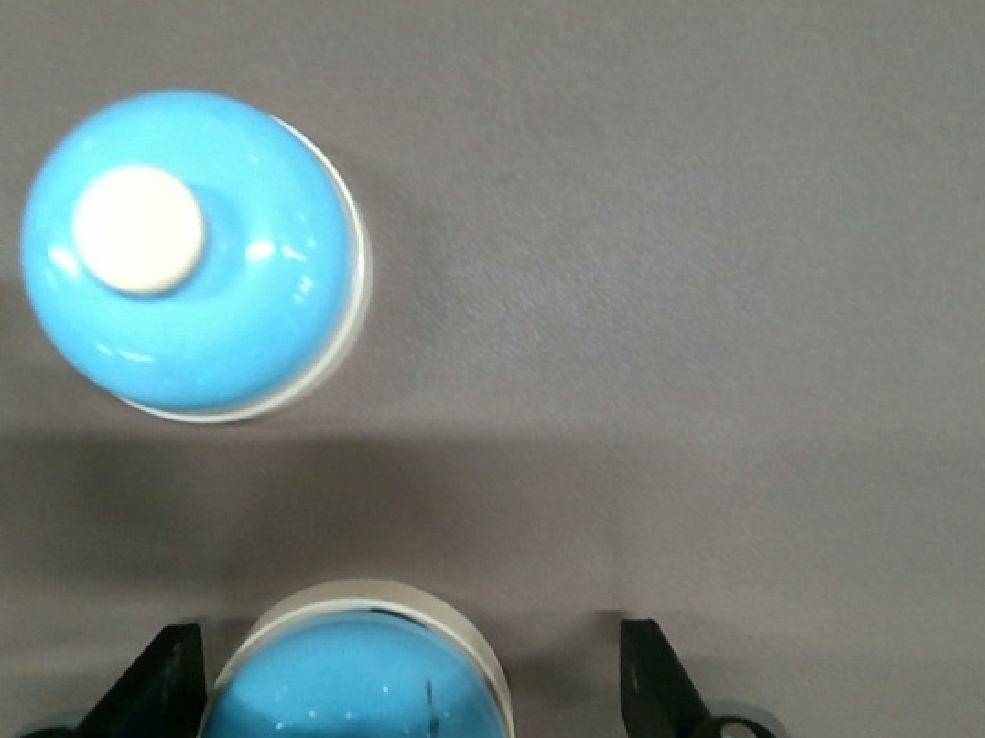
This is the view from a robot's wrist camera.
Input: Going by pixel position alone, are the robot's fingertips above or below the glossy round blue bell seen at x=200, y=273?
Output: below
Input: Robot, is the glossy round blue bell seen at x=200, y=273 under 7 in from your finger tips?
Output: yes
